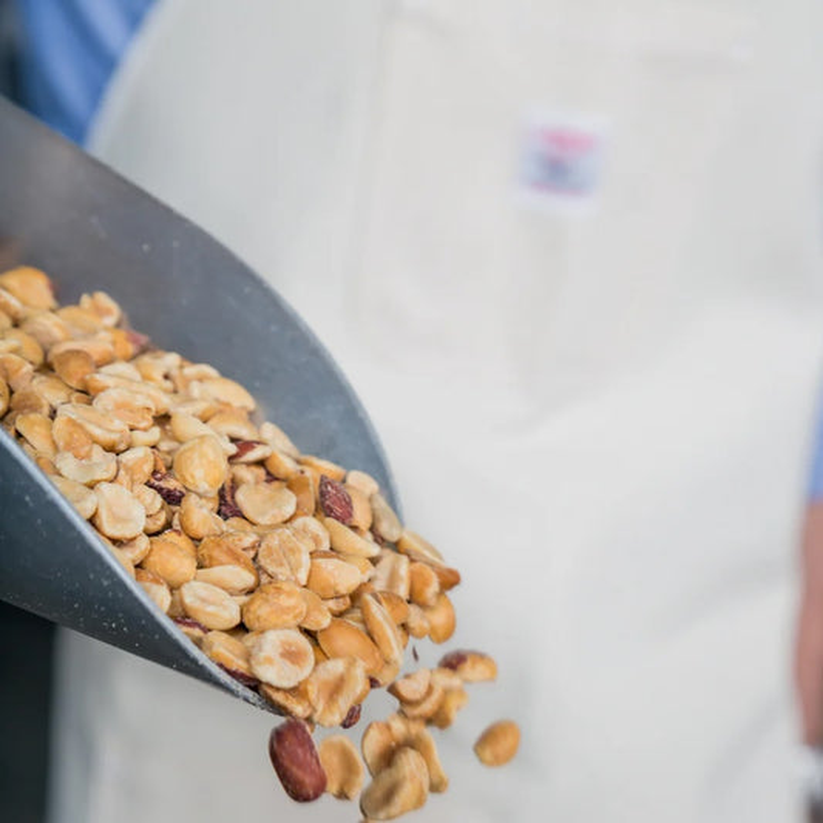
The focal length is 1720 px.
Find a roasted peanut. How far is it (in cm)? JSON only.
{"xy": [397, 786], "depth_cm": 33.1}
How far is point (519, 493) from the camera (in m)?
0.423
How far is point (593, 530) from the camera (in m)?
0.422
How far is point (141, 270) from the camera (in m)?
0.375
